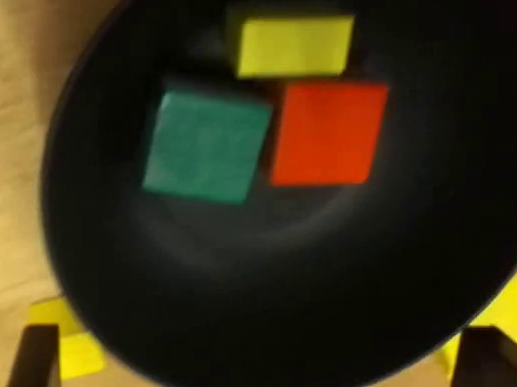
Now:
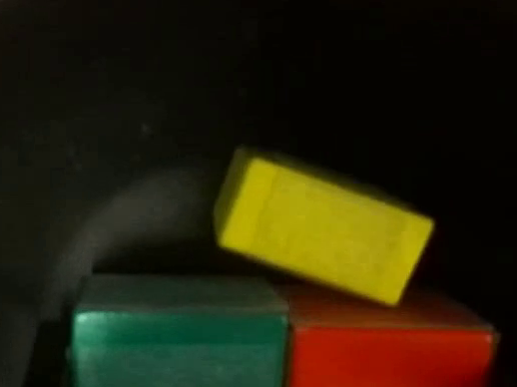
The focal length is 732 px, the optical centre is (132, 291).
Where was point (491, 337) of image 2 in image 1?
moved
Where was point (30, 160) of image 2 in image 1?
[142, 62]
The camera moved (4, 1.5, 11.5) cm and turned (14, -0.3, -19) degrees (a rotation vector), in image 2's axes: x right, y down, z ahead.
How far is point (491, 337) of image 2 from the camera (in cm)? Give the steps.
Same point in image 1: it moved, so can't triangulate
Depth ≈ 13.7 cm
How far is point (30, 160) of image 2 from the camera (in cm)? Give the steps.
Same point in image 1: (142, 62)
Lens distortion: small
Corrected for the turn = (142, 62) rotated by (-14, 0.3, 19) degrees = (187, 260)
Disparity in x = 187 − 30 = 157 px
Pixels from centre = 187 − 132 = 55 px
Depth = (focal length × move right − pixels from centre × move ahead) / disparity = (732 × 4 − 55 × 11.5) / 157 = (2928 − 632.5) / 157 = 2295.5 / 157 = 14.6 cm
